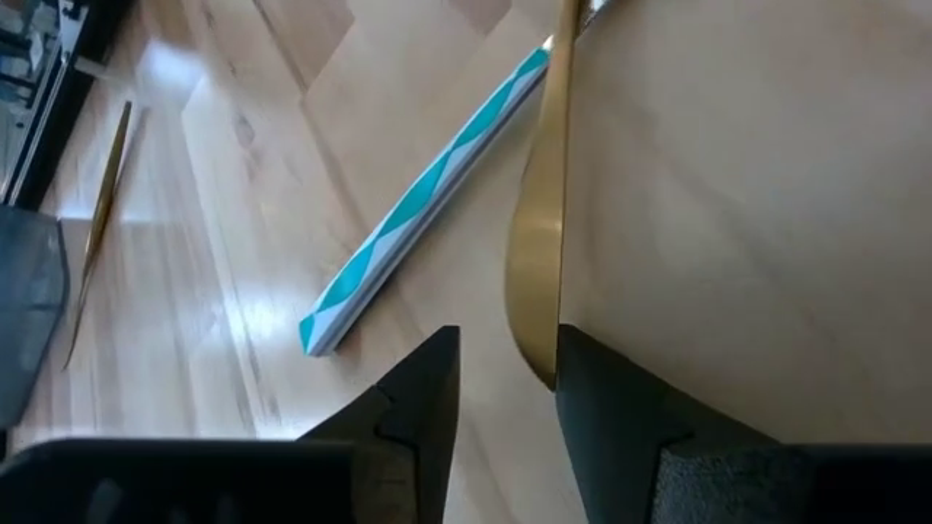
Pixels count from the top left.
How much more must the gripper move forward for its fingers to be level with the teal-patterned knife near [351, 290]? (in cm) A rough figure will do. ~3 cm.
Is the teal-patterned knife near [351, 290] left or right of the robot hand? Left.
